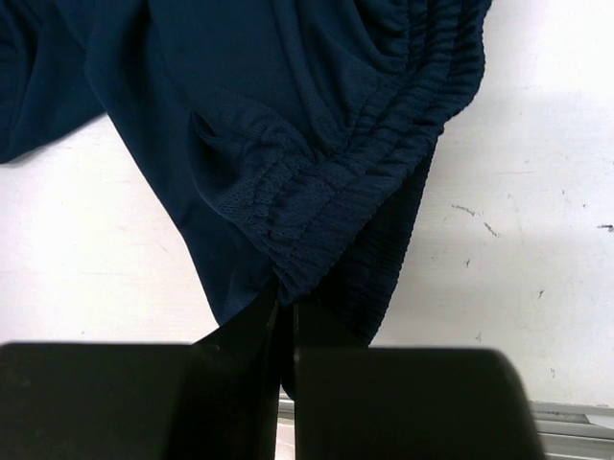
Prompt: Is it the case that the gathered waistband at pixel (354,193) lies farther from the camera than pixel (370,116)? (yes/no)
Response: No

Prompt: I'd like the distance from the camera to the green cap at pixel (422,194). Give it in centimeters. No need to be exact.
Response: There isn't a green cap in this view.

